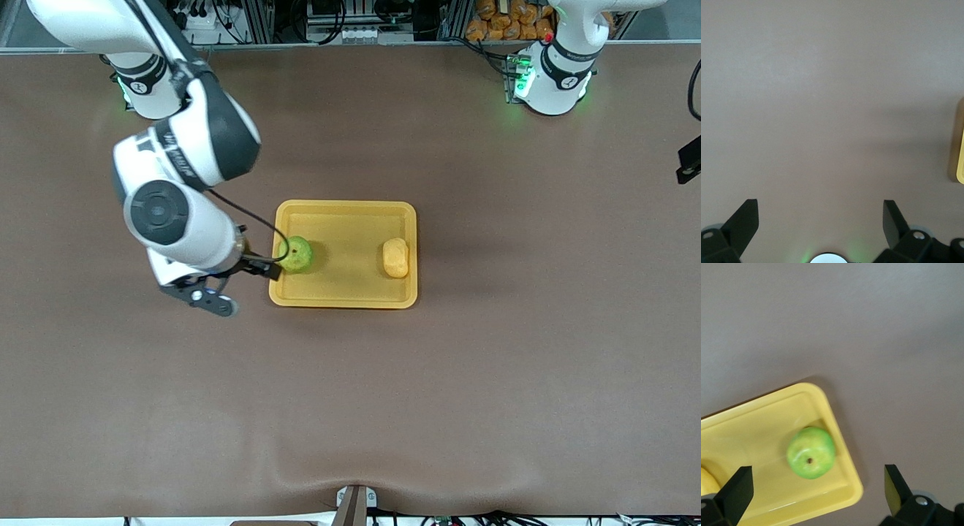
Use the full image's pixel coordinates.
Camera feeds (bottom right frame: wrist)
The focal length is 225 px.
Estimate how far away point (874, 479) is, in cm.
45.2
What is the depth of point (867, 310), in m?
0.354
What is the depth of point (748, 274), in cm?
33.3
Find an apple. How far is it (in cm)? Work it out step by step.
Location: (811, 452)
Endpoints: (789, 464), (833, 441)
Apparent size = sqrt((833 - 789)^2 + (464 - 441)^2) = 50 px
Actual size: about 7.9 cm
Distance from the camera = focal length * actual size / apparent size = 225 * 7.9 / 50 = 35.5 cm
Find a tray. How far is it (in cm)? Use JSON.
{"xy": [746, 433], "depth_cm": 40.5}
